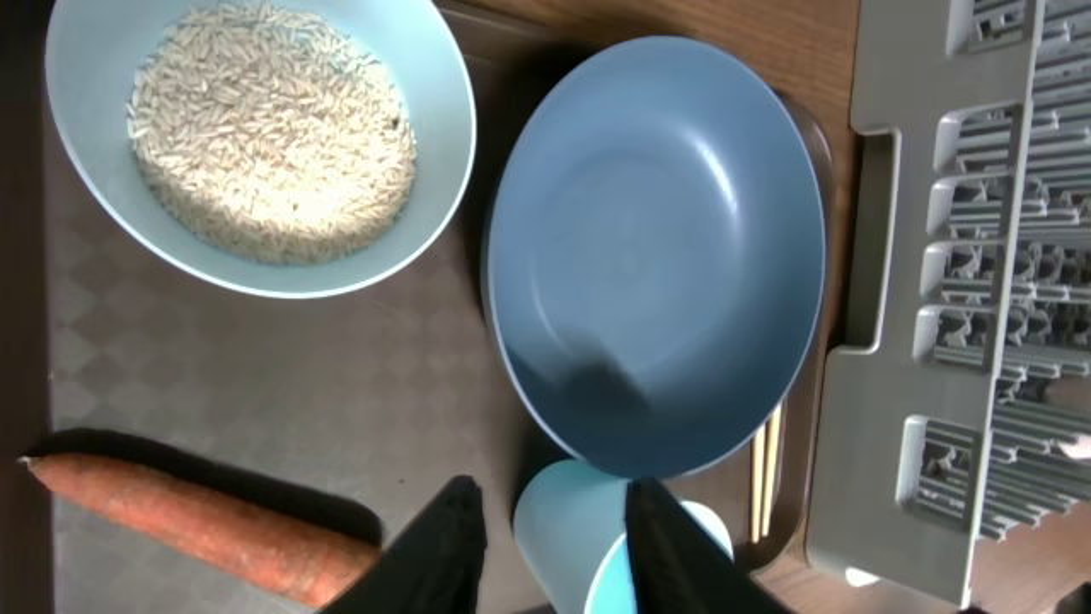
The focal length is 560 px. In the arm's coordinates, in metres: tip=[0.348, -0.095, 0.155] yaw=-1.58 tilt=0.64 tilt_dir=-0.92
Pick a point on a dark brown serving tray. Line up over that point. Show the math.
Dark brown serving tray: at (343, 398)
Going straight down, the gripper lands at: (353, 359)
Offset right in the picture ~ -0.004 m
Offset up in the picture ~ -0.016 m
Picture right, in the arm's axes = (cos(yaw), sin(yaw)) = (cos(-1.58), sin(-1.58)) = (-0.009, -1.000)
Picture up, in the arm's axes = (-sin(yaw), cos(yaw)) = (1.000, -0.009)
Move = offset right * picture right + offset up * picture up = -0.004 * (-0.009, -1.000) + (-0.016) * (1.000, -0.009) = (-0.016, 0.004) m
Goal = tip + move = (0.348, -0.095) + (-0.016, 0.004) = (0.332, -0.091) m
Distance to move = sqrt((-0.016)**2 + 0.004**2) = 0.016 m
Lined up before moving (within 0.02 m)? 0.016 < 0.02, so yes
